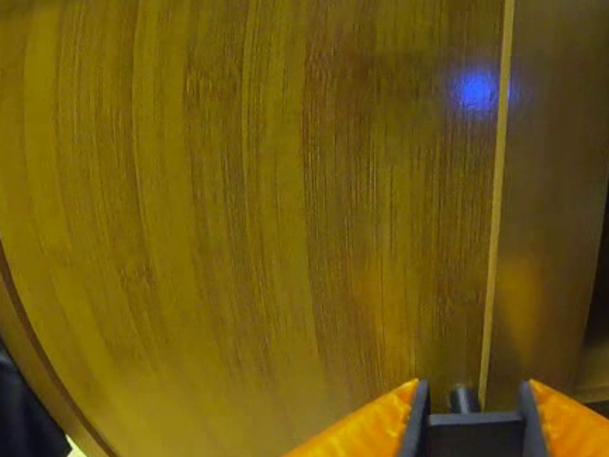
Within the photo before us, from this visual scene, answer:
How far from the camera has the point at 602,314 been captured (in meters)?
0.191

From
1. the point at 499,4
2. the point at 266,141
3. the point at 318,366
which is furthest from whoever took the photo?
the point at 318,366

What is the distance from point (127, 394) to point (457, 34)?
219 millimetres

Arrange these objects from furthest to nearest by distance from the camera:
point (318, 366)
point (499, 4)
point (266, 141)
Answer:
point (318, 366)
point (266, 141)
point (499, 4)

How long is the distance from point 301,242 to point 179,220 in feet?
0.140

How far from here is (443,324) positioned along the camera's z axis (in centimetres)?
13.9

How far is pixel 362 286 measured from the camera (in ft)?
0.460

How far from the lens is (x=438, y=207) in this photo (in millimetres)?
125

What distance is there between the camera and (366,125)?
121 mm

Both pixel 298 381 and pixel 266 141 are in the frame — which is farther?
pixel 298 381

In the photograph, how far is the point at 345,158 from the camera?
12.6 cm

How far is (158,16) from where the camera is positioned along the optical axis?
0.408ft

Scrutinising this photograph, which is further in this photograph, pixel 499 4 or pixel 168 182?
pixel 168 182

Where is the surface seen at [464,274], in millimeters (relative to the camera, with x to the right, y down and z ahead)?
(48, 17, 131)

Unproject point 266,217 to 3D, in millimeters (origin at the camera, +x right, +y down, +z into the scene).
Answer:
(-12, -4, 139)

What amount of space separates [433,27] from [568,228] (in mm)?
77

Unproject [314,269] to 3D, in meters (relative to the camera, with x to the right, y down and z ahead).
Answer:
(0.003, 0.014, 0.142)

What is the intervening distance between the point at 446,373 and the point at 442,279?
44mm

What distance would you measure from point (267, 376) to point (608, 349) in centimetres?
14.7

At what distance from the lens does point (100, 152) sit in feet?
0.482

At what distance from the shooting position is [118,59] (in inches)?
5.24

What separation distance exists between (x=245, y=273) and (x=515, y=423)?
99 mm

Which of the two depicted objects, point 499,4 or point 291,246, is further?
point 291,246
